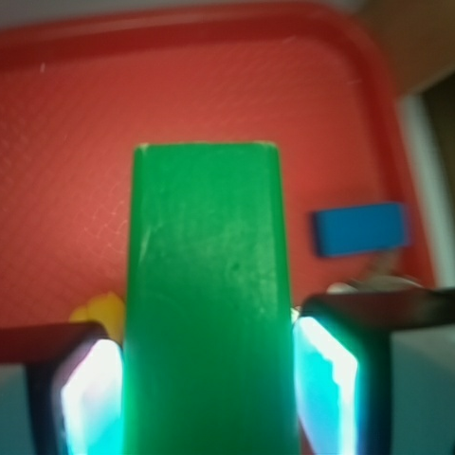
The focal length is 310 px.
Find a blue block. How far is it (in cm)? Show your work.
Position in the image: (364, 227)
Opposite edges: (358, 207), (363, 251)
Span in pixels = √((363 − 358)² + (251 − 207)²) = 44 px
True span ≈ 2.9 cm
Distance = focal length × true span ÷ span in pixels = 310 × 2.9 ÷ 44 = 20.4 cm
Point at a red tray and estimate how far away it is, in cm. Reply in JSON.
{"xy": [35, 114], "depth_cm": 18.9}
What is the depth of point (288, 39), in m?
0.22
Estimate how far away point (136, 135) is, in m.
0.20
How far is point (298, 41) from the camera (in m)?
0.22
